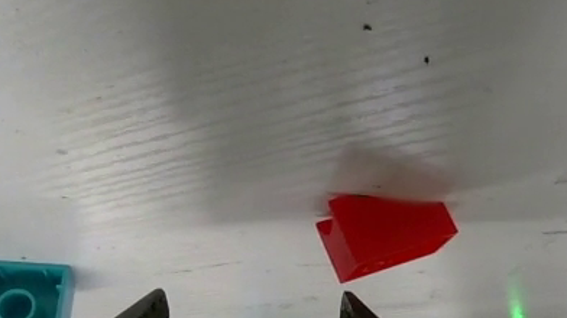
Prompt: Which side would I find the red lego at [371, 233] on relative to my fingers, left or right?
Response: From what I can see, right.

